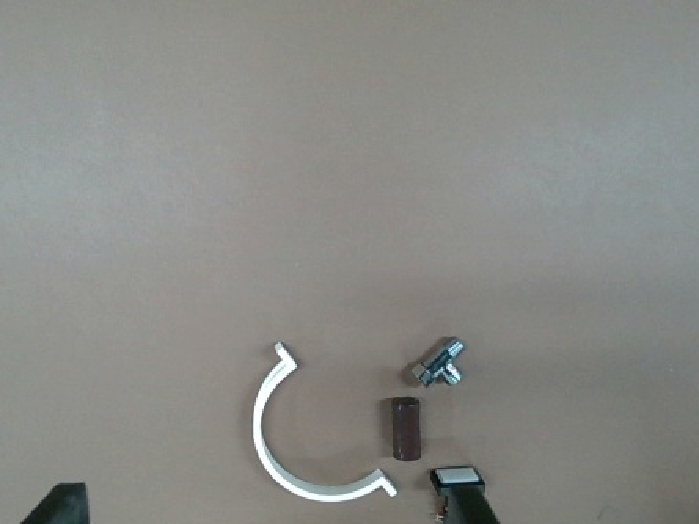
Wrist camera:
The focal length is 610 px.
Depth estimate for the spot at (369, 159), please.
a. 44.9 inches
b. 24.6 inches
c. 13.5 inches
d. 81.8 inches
b. 24.6 inches
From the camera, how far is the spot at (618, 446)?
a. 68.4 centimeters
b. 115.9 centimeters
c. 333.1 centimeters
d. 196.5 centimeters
a. 68.4 centimeters
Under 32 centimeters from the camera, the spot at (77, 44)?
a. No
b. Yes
a. No
